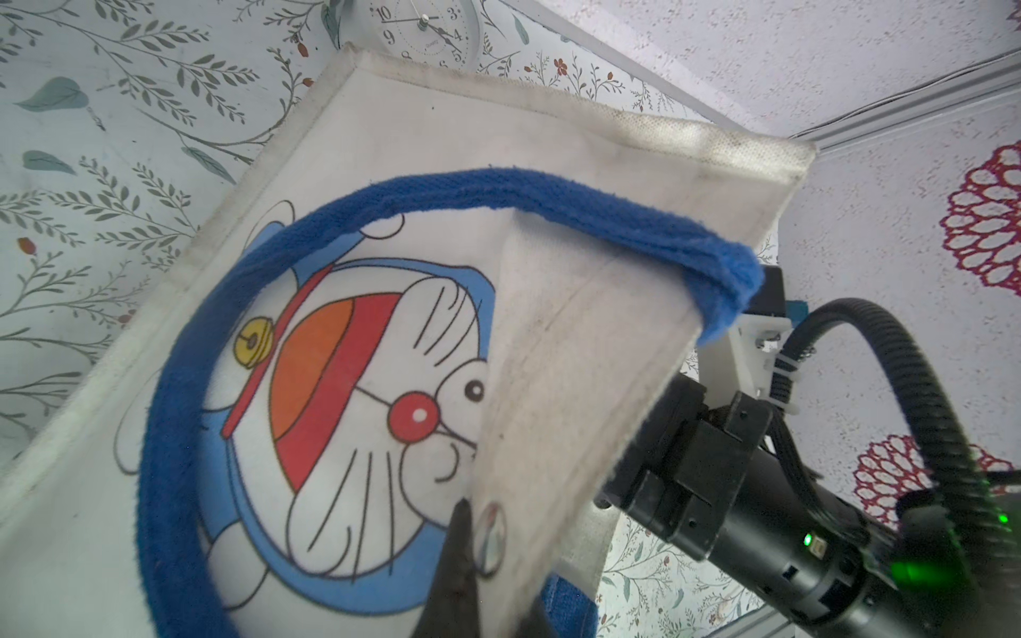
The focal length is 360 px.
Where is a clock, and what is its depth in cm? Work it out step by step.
Location: (431, 32)
Edge pixels: (340, 36), (481, 36)
Span in the image = 481 - 340 = 141 px
Actual span ~ 11.4 cm
Depth = focal length * actual span / span in the image = 360 * 11.4 / 141 = 29.1 cm
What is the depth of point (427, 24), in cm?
28.5
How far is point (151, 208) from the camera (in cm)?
24.0
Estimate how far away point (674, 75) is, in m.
0.507
